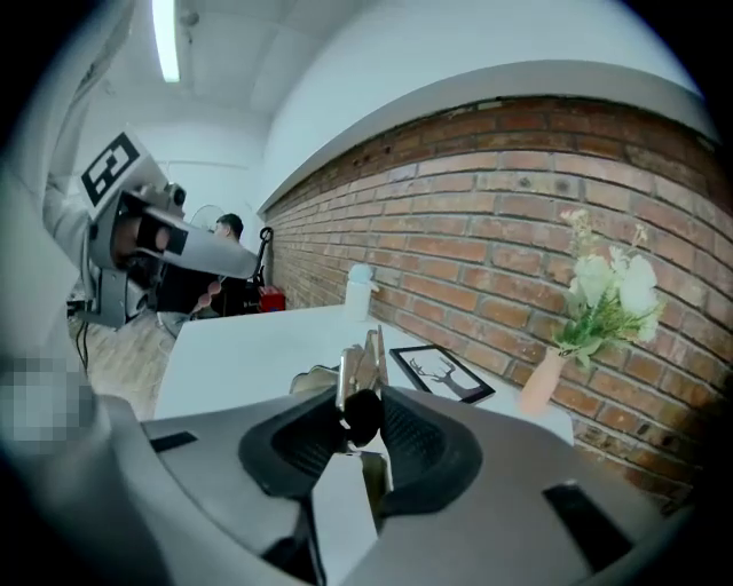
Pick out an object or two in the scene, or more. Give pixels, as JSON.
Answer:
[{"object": "clip", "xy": [364, 363]}]

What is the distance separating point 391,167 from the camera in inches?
20.53

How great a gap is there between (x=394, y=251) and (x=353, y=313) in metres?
0.24

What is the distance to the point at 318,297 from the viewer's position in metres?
0.98

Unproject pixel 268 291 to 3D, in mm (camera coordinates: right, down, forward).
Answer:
(-930, -70, 1505)

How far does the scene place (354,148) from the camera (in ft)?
2.14

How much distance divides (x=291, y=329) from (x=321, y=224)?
0.68 m

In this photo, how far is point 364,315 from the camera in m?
0.58

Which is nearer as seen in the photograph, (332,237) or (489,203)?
(489,203)

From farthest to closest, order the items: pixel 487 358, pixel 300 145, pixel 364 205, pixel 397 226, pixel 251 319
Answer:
pixel 300 145
pixel 364 205
pixel 397 226
pixel 251 319
pixel 487 358

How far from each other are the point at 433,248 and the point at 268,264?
6.885ft

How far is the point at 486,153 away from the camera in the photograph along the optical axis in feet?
0.98

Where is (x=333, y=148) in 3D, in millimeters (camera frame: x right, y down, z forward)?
(-146, -661, 612)

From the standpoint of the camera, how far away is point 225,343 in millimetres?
326

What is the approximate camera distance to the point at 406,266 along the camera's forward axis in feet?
1.70

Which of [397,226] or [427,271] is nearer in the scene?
[427,271]

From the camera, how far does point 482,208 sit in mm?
336

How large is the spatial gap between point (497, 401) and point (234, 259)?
1.495 ft
